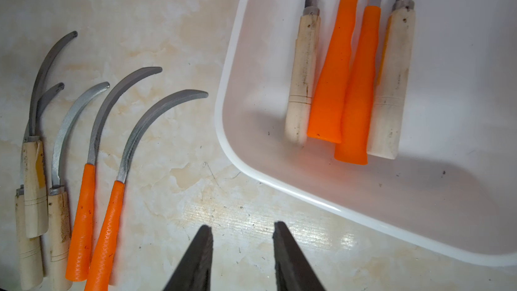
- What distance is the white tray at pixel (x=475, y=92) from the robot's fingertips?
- About 25.0 cm.
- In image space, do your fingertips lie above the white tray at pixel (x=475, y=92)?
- No.
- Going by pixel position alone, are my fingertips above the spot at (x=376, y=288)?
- Yes.
